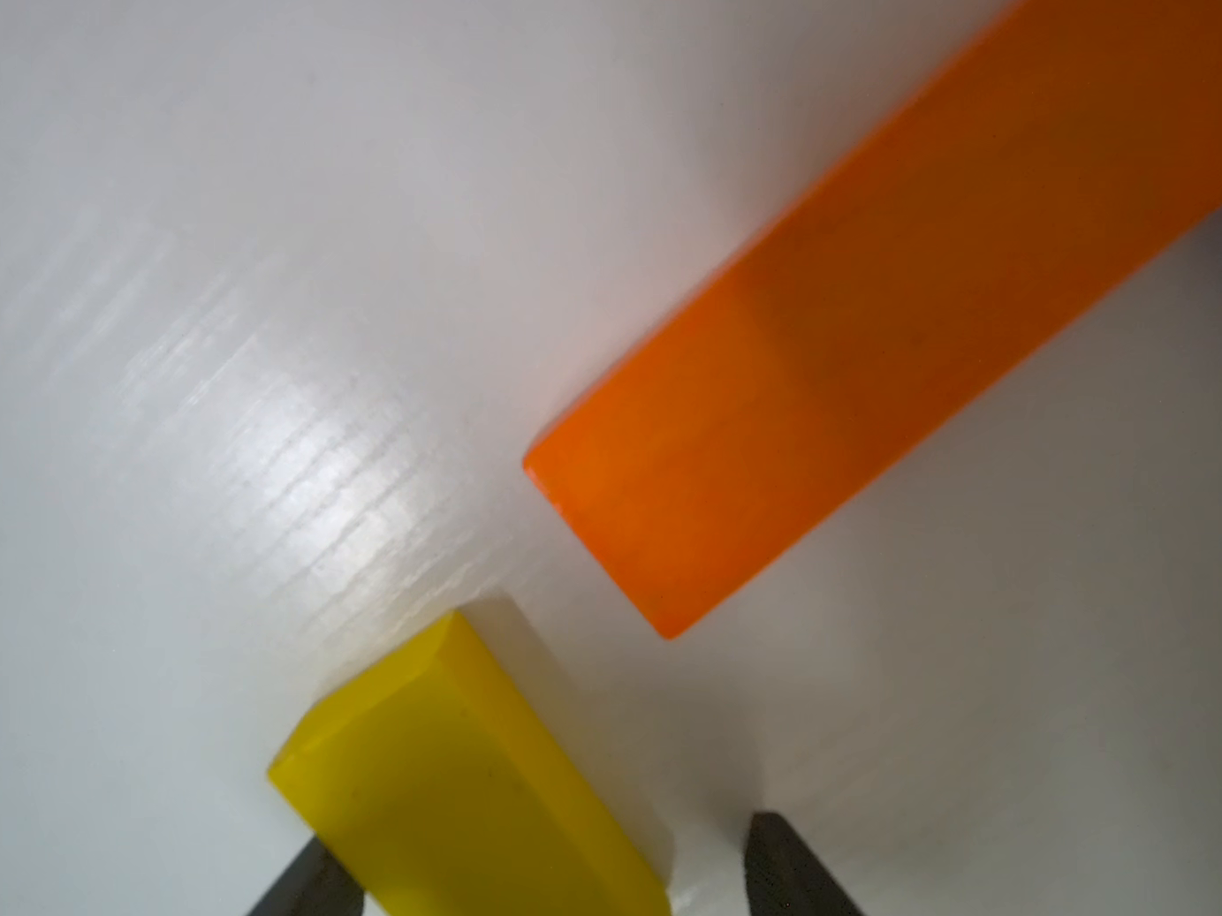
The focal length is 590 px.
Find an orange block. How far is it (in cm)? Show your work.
Pixel: (1108, 113)
Endpoints: (865, 143), (1030, 351)
Apparent size = √((1030 - 865)² + (351 - 143)²) = 265 px
True size ≈ 2.9 cm
Distance from the camera = focal length · true size / apparent size = 590 · 2.9 / 265 = 6.5 cm
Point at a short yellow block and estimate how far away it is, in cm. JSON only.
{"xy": [425, 772], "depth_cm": 7.5}
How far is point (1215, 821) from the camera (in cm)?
9.8
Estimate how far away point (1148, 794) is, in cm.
9.7
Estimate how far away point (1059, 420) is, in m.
0.082
